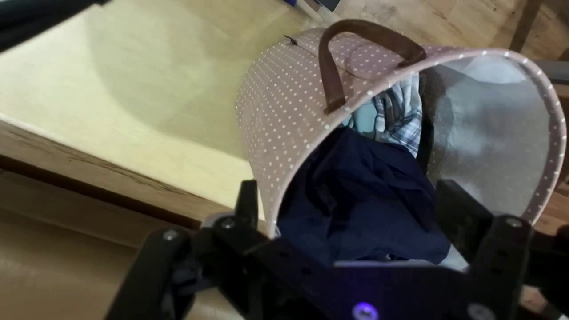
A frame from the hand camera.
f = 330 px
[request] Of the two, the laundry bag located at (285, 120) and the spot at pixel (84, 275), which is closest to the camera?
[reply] the laundry bag located at (285, 120)
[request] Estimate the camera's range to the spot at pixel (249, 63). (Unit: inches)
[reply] 29.1 in
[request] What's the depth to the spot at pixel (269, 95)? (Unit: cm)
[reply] 52.5 cm
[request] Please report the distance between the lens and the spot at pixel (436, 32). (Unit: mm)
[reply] 1276 mm
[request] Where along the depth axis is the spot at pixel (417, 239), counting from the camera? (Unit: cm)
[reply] 46.4 cm
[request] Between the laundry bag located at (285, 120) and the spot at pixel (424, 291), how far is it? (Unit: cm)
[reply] 34.9 cm
